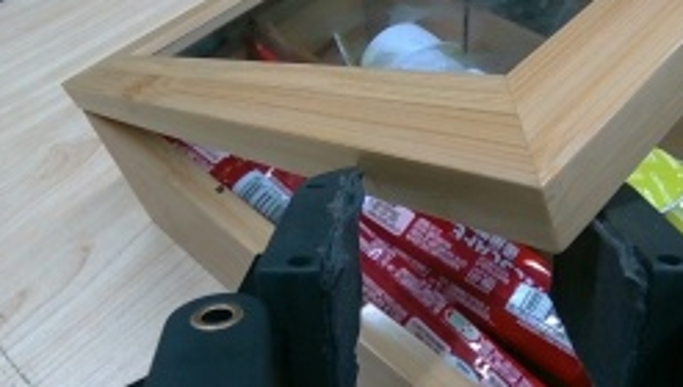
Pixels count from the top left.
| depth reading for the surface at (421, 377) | 16 centimetres. |
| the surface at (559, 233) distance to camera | 9 centimetres. |
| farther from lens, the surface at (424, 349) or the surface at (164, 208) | The surface at (164, 208). |
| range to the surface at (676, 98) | 10 centimetres. |
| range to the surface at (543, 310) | 19 centimetres. |
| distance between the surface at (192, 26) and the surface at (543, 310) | 19 centimetres. |
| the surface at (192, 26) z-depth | 28 centimetres. |
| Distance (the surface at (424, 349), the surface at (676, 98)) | 10 centimetres. |
